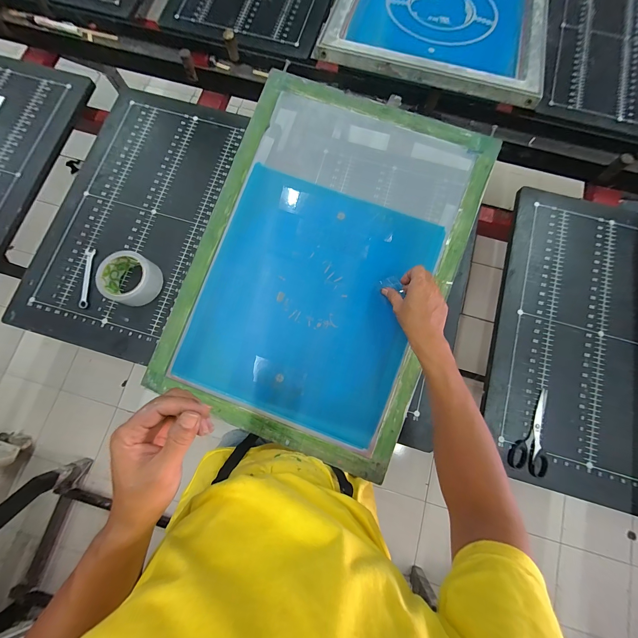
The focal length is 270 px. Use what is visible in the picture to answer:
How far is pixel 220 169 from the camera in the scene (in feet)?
2.007

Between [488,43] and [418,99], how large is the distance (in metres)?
0.231

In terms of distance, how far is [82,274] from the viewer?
56.7 cm

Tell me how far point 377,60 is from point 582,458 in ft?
2.914

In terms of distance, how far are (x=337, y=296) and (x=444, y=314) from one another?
0.182m

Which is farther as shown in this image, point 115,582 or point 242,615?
point 115,582

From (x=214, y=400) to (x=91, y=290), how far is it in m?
0.356

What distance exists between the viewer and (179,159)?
621mm

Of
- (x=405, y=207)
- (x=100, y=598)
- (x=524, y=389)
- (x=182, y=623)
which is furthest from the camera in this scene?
(x=405, y=207)

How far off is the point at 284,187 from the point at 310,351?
317mm

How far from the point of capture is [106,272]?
52.1cm

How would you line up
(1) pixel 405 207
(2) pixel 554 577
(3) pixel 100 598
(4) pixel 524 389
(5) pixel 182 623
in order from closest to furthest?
1. (5) pixel 182 623
2. (3) pixel 100 598
3. (4) pixel 524 389
4. (1) pixel 405 207
5. (2) pixel 554 577

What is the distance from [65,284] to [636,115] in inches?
54.64

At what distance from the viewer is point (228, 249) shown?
51.3cm

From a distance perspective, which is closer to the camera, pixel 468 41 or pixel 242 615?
pixel 242 615

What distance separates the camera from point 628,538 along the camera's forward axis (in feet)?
4.125

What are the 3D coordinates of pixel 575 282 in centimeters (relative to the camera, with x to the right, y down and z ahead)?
(54.0, -7.7, 57.0)

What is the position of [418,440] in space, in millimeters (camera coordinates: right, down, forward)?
(180, 220, 491)

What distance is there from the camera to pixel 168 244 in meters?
0.601

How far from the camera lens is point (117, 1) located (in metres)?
0.723

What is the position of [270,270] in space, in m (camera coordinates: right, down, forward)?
(-0.091, -0.091, 0.509)

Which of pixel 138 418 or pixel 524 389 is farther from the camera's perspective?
pixel 524 389

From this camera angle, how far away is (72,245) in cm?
58.0
